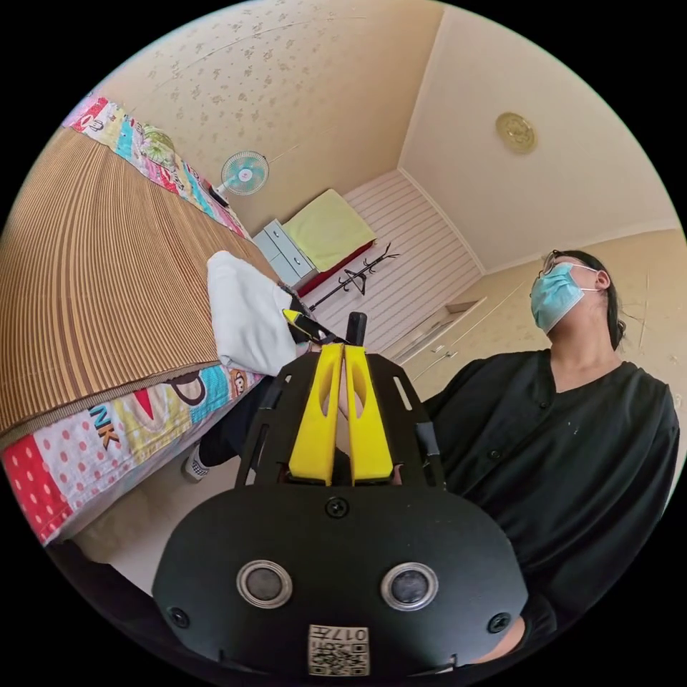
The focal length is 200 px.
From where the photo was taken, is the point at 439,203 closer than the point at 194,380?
No

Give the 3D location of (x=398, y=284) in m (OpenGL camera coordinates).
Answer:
(0.759, 0.972, -2.792)

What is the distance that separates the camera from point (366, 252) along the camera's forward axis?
2683 millimetres

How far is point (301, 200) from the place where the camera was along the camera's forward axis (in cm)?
216.5

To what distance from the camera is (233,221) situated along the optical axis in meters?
1.185

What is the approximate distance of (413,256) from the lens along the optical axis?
8.992ft

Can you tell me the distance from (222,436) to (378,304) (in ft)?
8.603

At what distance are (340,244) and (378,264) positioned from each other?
0.638 meters

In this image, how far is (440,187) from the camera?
2.264 m

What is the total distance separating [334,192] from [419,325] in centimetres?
228.1

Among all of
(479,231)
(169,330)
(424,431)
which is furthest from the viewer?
(479,231)

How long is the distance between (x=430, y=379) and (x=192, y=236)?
1599 millimetres

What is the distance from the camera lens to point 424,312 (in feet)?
9.460

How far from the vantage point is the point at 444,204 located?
2.471 meters

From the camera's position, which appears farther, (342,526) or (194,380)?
(194,380)

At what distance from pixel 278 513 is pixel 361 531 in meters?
0.023

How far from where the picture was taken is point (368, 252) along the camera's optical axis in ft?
8.809

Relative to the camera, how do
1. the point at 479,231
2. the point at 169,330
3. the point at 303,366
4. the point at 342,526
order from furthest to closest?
the point at 479,231
the point at 169,330
the point at 303,366
the point at 342,526

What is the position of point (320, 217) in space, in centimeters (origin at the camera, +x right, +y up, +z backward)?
(-33.1, 175.4, -229.5)

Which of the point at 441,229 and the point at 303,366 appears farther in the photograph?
the point at 441,229

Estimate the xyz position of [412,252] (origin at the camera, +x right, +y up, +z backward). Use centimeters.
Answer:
(99.8, 148.6, -273.0)

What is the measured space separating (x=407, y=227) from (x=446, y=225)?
0.715 meters

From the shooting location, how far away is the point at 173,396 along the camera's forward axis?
0.221m
